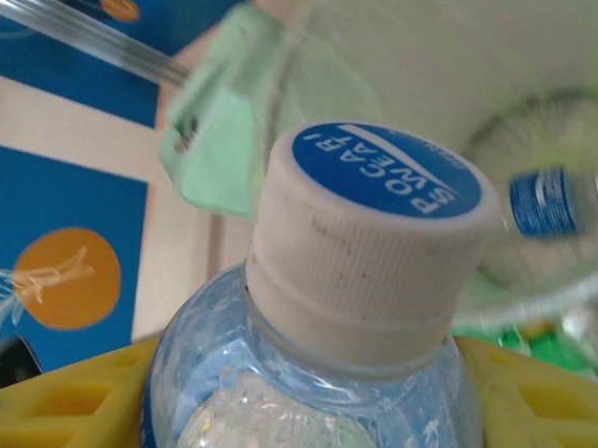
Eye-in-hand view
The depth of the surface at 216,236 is 825 mm.
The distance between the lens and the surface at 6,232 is 610 mm.
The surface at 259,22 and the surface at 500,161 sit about 314 mm from each other.
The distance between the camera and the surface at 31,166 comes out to 643 mm.
